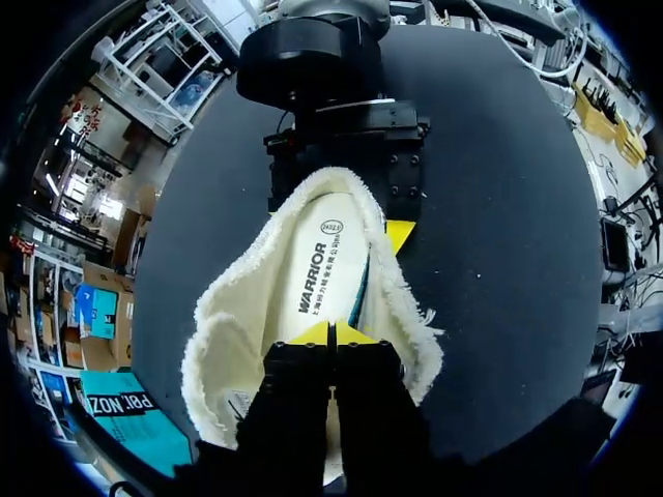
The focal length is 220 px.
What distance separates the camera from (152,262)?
0.286 metres

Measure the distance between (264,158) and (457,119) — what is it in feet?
0.739

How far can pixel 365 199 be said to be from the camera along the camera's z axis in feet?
0.475

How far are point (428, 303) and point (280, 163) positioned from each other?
165 mm

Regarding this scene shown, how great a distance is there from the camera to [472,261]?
142 millimetres

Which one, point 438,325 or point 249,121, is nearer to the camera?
point 438,325

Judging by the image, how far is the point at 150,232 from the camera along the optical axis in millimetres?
319

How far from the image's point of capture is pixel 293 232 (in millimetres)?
157

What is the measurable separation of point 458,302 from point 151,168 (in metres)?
3.685

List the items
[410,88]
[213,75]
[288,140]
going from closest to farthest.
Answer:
[288,140] < [410,88] < [213,75]

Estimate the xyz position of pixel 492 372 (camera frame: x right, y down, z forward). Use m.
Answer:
(0.122, 0.099, 0.112)

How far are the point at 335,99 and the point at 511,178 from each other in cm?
16.6

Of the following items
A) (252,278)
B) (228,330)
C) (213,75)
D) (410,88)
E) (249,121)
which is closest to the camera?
(228,330)

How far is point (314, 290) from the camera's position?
0.450 feet

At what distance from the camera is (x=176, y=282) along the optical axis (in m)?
0.245

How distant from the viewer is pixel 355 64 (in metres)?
0.085

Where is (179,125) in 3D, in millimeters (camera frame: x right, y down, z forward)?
(-2043, -1556, 2066)

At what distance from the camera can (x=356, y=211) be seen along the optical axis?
152mm

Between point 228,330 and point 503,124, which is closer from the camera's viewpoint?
point 228,330

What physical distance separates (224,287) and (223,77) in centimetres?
366.2

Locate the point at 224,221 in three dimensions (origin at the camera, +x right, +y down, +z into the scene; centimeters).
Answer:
(-13.0, -2.6, 23.7)

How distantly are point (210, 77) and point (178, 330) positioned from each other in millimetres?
3373

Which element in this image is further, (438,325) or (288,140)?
(288,140)
